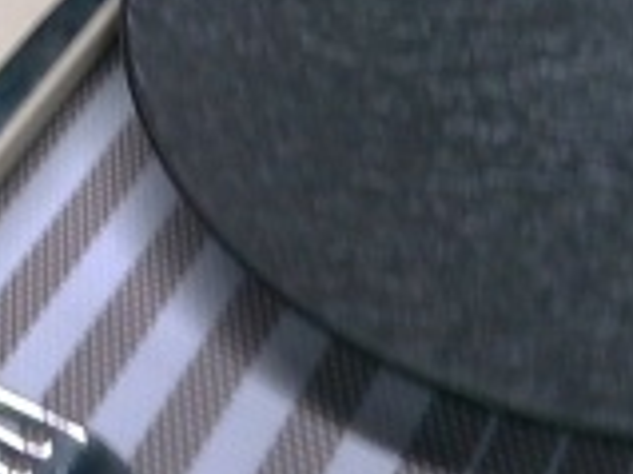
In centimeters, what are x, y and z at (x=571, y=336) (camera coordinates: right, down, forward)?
(4.7, 1.9, 16.9)

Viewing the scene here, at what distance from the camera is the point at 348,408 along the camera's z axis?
0.176 meters

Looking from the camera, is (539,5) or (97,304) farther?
(539,5)

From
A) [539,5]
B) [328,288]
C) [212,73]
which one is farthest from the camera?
[539,5]

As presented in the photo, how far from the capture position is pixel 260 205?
0.580 ft

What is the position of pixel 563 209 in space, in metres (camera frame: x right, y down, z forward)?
(0.050, -0.005, 0.188)

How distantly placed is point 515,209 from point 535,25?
0.051m

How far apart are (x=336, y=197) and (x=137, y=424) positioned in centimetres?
6.2

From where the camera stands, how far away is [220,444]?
0.170m

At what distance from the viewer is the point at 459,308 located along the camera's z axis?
0.559 feet

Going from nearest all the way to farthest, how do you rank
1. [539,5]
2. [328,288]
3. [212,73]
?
[328,288], [212,73], [539,5]

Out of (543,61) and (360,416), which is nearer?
(360,416)

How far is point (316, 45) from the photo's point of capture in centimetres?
20.4

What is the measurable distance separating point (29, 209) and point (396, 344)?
0.091 metres

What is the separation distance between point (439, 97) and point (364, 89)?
0.055 feet

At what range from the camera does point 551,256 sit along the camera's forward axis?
181mm

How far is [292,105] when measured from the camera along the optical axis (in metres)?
0.194

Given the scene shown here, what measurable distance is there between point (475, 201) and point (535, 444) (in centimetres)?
5.0

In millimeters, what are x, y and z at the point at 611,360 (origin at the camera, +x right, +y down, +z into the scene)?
(53, 23, 167)

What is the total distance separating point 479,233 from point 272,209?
0.138ft

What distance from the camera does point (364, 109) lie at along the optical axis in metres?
0.196

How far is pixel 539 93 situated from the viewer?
20.4cm

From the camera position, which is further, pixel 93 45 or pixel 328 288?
pixel 93 45
